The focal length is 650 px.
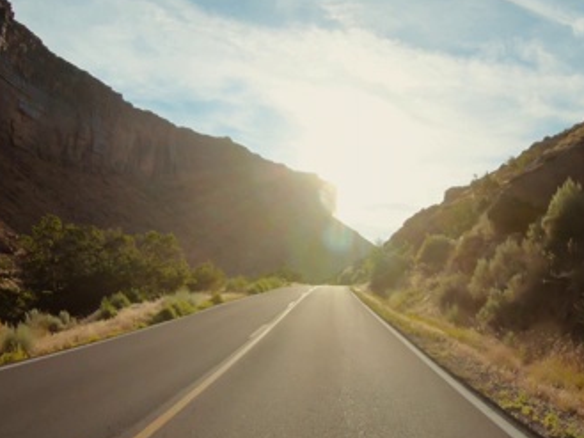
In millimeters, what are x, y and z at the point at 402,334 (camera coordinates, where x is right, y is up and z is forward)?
(3109, -3212, 18154)

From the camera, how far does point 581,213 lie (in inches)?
616

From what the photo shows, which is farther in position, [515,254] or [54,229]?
[54,229]

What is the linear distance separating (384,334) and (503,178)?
81.4 feet

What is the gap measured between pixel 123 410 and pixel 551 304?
10.2m

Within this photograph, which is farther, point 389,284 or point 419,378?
point 389,284

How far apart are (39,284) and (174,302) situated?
14960 millimetres

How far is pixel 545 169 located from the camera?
2045cm

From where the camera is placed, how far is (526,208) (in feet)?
69.5

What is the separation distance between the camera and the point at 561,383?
9166 mm

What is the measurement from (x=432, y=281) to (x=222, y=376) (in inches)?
977

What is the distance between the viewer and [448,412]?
7.76 m

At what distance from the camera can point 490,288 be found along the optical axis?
20.0 meters

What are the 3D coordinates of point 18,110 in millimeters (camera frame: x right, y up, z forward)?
(-28817, 11604, 70860)

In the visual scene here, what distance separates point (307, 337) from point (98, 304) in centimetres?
2579

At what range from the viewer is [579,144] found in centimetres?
2054

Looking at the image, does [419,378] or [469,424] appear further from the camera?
[419,378]

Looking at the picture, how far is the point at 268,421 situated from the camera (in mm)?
7394

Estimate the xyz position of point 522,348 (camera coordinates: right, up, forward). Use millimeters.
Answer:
(4705, -2629, 13008)

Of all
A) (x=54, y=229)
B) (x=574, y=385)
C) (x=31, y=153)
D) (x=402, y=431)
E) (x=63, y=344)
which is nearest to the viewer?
(x=402, y=431)

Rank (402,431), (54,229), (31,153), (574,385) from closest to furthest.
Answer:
(402,431) < (574,385) < (54,229) < (31,153)

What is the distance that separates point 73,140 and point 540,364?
257 ft

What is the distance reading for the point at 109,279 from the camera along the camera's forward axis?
1596 inches
